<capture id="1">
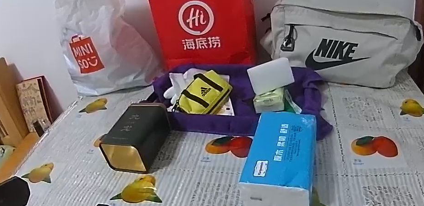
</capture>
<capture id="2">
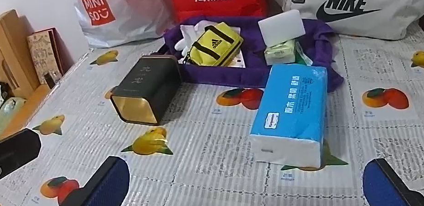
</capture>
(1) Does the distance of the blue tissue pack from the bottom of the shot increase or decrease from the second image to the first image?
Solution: decrease
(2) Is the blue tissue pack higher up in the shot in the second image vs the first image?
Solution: yes
